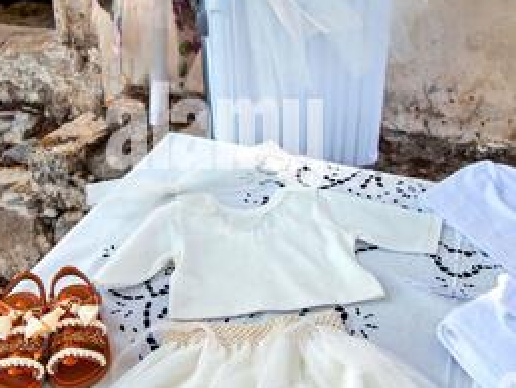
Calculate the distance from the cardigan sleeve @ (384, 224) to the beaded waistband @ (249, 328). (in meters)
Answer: About 0.321 meters apart.
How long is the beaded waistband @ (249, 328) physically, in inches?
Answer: I'd put the beaded waistband @ (249, 328) at 9.1 inches.
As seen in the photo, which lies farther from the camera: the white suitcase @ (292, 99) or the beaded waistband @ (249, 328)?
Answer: The white suitcase, it's more distant.
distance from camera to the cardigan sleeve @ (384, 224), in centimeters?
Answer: Roughly 140.0 centimeters.
